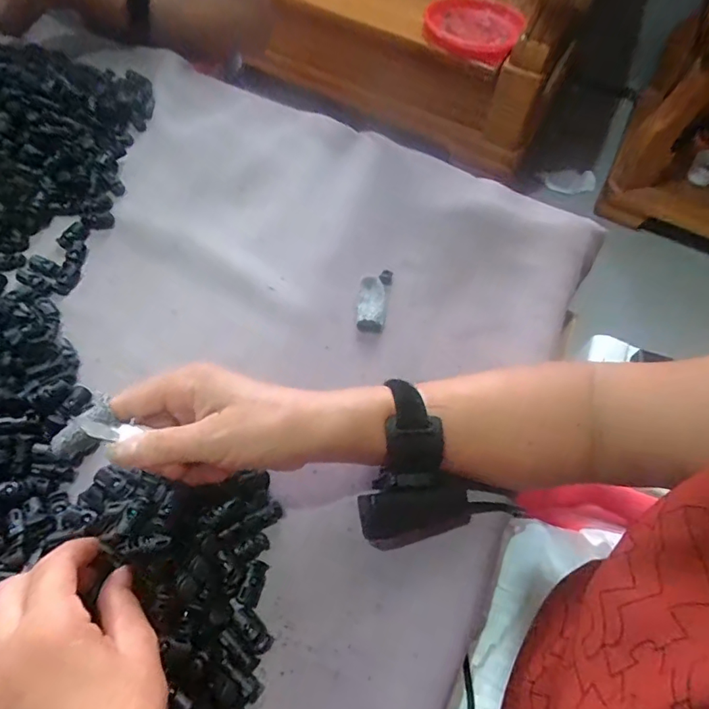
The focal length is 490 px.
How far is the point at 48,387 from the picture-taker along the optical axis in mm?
365

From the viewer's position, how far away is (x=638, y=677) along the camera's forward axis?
0.700ft

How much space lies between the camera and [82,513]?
32.6 centimetres

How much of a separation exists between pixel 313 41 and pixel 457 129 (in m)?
0.420

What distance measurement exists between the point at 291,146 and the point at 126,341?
0.972 feet

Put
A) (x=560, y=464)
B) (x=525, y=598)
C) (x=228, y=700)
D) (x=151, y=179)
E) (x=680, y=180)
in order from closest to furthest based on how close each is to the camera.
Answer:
(x=228, y=700) → (x=560, y=464) → (x=525, y=598) → (x=151, y=179) → (x=680, y=180)

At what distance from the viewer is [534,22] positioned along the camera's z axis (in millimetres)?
982

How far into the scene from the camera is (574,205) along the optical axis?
56.80 inches

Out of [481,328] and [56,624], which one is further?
[481,328]

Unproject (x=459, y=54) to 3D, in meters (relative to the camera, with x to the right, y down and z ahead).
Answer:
(0.229, -0.655, 1.071)

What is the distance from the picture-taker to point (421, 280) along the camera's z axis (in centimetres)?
46.8

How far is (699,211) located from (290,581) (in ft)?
4.540

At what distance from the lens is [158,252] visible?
465 millimetres

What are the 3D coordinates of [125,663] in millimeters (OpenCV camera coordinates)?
(-108, 146, 231)

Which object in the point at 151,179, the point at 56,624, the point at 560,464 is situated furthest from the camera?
the point at 151,179

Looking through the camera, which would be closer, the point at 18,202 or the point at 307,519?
the point at 307,519

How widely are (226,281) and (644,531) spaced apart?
0.368m

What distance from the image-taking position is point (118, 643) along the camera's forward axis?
240mm

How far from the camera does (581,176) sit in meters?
1.361

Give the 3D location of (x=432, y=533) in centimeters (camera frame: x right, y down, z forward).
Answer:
(5.5, 12.7, 34.7)

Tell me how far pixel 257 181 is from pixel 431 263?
0.211m

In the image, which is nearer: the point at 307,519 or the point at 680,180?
the point at 307,519

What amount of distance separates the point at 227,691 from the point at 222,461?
135mm
